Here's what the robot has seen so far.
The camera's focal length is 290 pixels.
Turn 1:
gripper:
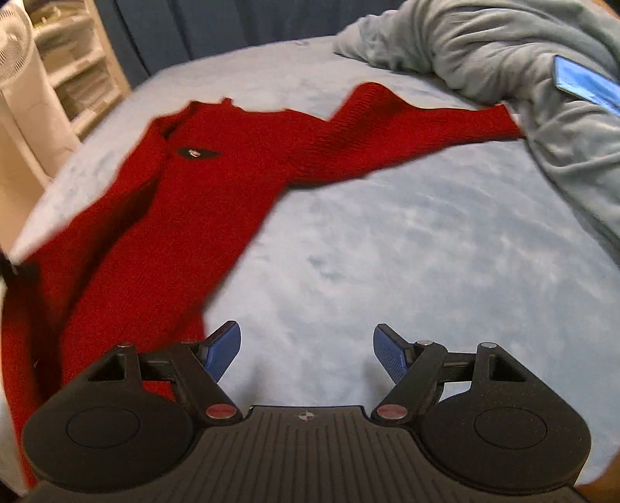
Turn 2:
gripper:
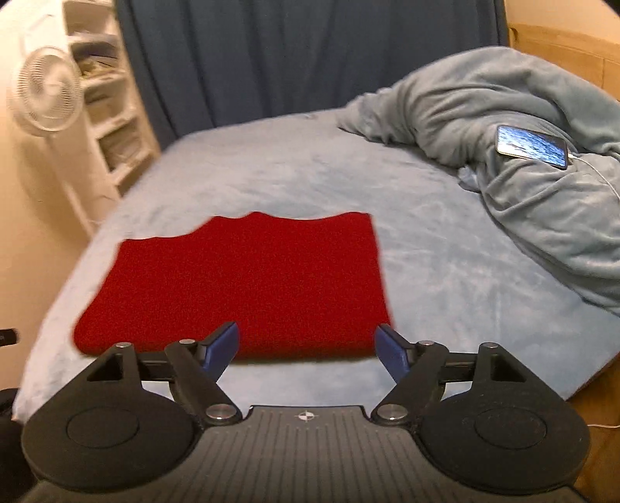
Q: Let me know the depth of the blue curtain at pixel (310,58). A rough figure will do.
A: 1.16m.
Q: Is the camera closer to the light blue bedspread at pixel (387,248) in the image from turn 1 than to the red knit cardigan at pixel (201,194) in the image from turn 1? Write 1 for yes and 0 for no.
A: 1
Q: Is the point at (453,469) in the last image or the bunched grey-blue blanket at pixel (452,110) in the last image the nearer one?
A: The point at (453,469) in the last image.
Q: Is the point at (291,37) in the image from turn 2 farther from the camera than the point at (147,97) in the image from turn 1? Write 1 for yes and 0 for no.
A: 1
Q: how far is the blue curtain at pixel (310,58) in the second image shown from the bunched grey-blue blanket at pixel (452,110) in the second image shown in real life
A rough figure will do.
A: 0.92m.
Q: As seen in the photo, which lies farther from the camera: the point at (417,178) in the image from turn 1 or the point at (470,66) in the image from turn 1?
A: The point at (470,66) in the image from turn 1.
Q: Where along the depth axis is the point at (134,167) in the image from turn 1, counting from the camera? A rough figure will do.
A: 0.40m.
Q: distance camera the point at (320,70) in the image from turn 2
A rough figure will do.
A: 1.20m.
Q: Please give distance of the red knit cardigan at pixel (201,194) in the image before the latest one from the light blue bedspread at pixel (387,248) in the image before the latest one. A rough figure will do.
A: 0.22m.
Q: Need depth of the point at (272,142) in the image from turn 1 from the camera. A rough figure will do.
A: 0.38m.
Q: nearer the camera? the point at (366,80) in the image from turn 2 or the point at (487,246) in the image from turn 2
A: The point at (487,246) in the image from turn 2.
